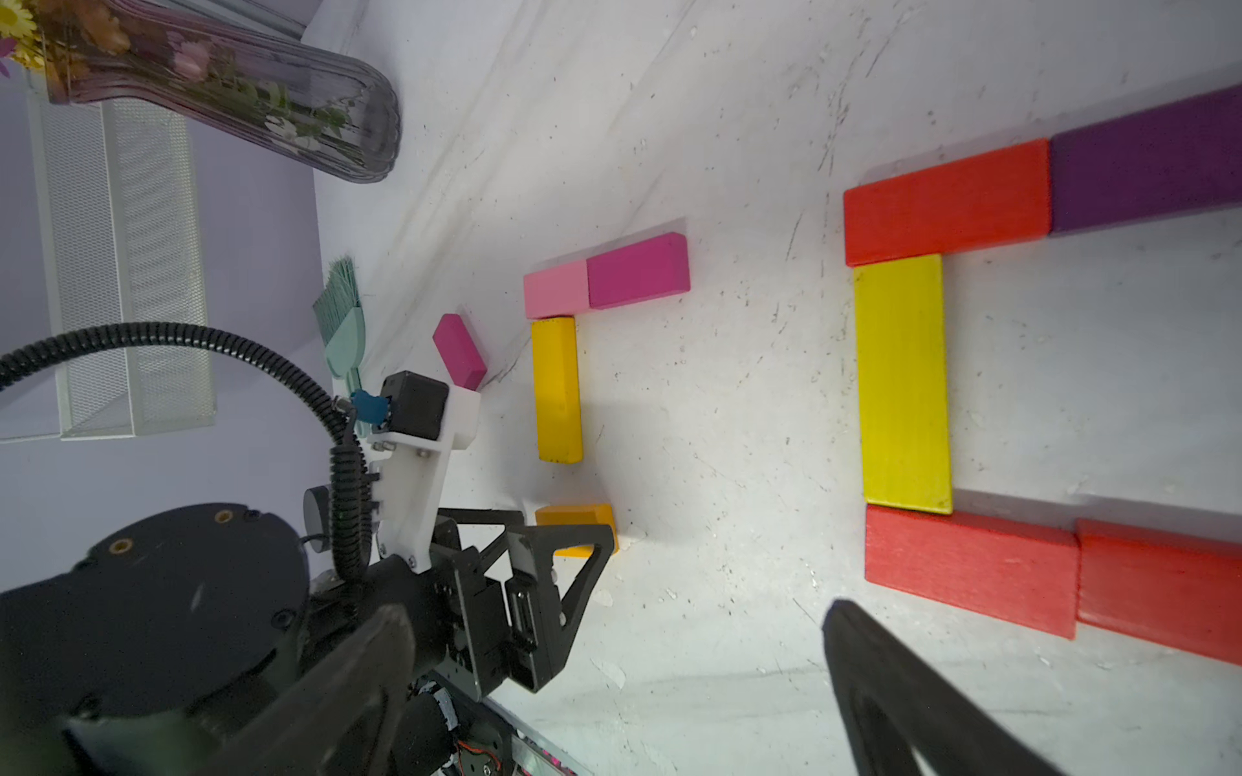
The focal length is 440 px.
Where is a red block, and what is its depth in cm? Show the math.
Location: (993, 567)
Endpoints: (962, 608), (983, 516)
Size in the image = sqrt((983 - 962)**2 + (608 - 516)**2) = 94 px
True size ~ 3.2 cm
Distance from the camera = focal length * true size / size in the image = 440 * 3.2 / 94 = 15.0 cm
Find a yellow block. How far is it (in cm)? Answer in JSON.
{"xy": [899, 289], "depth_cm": 16.6}
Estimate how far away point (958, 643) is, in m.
0.173
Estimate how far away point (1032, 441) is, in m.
0.156
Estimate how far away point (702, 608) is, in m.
0.246
